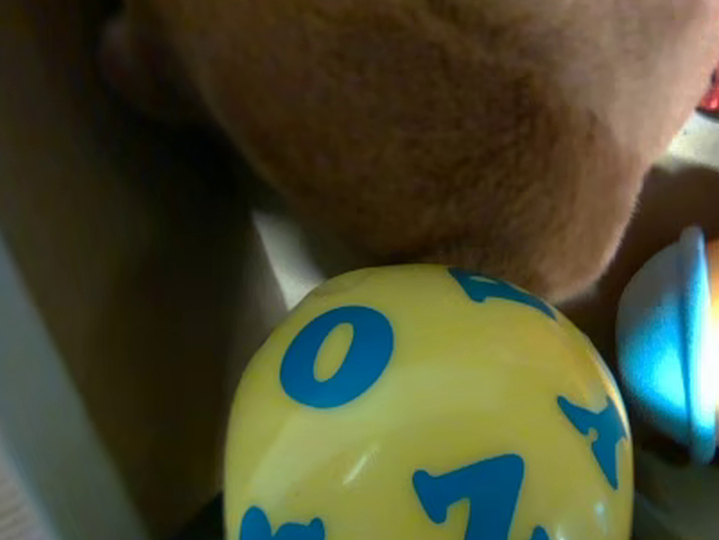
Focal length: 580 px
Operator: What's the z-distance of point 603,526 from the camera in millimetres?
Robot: 61 mm.
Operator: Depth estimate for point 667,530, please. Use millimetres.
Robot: About 64 mm.
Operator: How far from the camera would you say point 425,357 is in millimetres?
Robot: I'd say 66 mm.
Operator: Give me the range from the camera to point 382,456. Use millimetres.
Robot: It's about 62 mm away.
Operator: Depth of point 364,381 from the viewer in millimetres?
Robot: Its depth is about 66 mm.
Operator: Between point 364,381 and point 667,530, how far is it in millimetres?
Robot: Around 40 mm, point to point.
